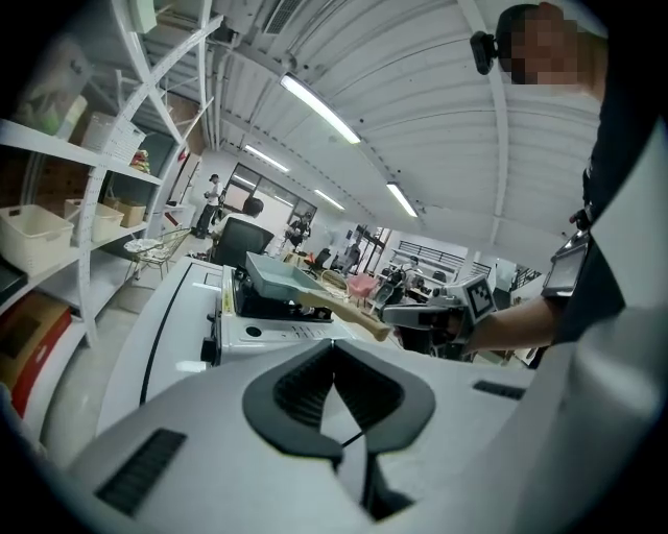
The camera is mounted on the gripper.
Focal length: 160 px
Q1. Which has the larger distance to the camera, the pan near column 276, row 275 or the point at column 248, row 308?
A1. The farther one is the pan near column 276, row 275.

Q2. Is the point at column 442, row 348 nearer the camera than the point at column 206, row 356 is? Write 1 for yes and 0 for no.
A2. 0

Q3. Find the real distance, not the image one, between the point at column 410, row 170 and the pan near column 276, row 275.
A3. Best guess: 285.8 cm.

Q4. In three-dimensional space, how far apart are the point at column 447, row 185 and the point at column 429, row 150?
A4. Looks like 74.7 cm.

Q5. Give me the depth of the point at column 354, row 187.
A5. That's 376.9 cm.

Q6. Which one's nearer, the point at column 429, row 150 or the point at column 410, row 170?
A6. Should be the point at column 429, row 150.

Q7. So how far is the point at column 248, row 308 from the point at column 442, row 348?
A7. roughly 33.1 cm

